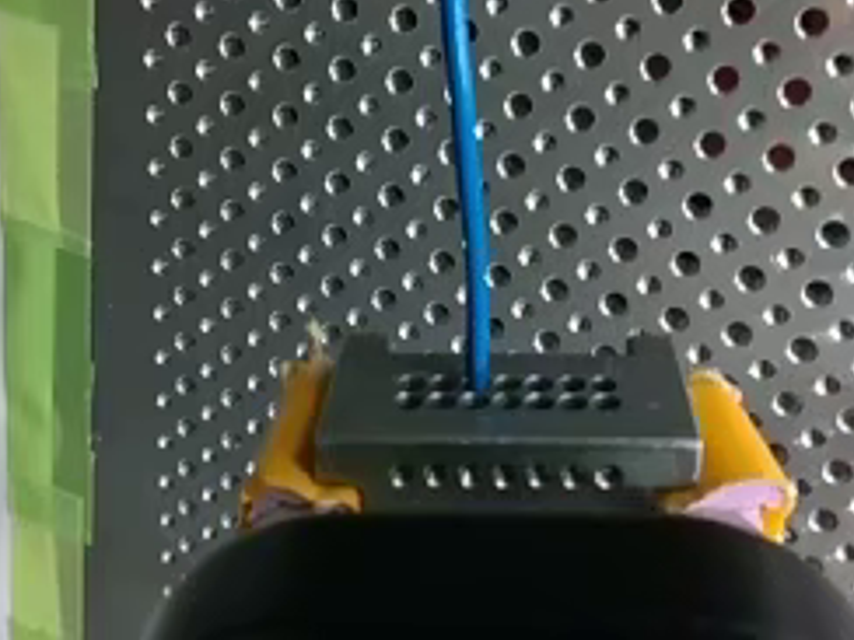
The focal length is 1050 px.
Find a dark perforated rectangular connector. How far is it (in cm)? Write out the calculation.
Position in the image: (575, 438)
Endpoints: (320, 423), (694, 423)
Size in pixels = 694 − 320 = 374 px
Actual size ≈ 4.0 cm
Depth = focal length × actual size ÷ size in pixels = 1050 × 4.0 ÷ 374 = 11.2 cm
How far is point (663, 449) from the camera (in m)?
0.110
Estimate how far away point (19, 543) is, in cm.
48.5
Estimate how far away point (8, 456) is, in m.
0.464
